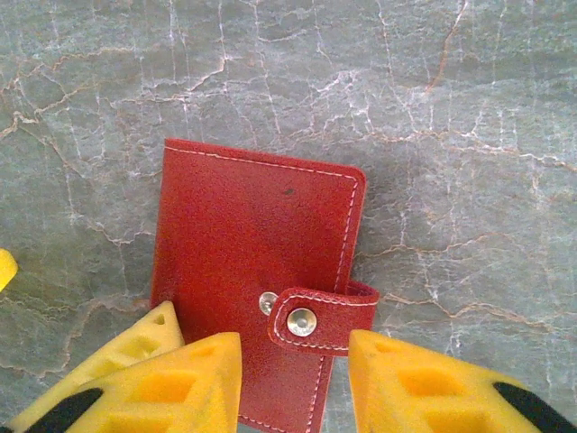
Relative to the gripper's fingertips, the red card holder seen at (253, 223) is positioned 14 mm to the left, 15 mm up and 42 mm forward.
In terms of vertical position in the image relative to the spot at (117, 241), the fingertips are further down.
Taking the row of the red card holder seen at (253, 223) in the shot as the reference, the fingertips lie below it.
